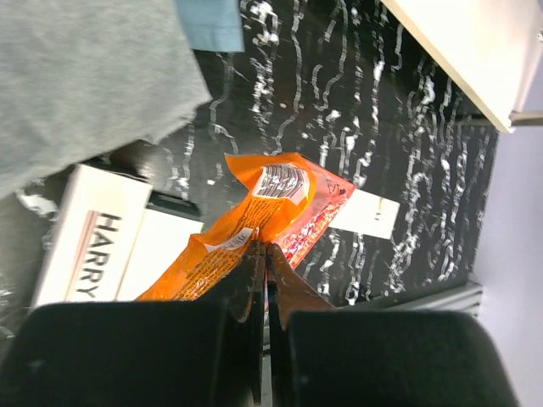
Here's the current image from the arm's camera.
> How far does the camera sit from the orange pack at column 280, row 200? Use millimetres. Roughly is fine. Leave out the unit.
135
> How far is the point at column 503, row 70 from where the picture was taken? Use millimetres. Roughly is fine. Leave out the unit.
518
> the point at column 360, row 108 further from lens than the point at column 56, row 197
Return a boolean.
True
> Compare the point at column 19, row 134 with the point at column 107, row 243: which one is closer to the camera?
point at column 19, row 134
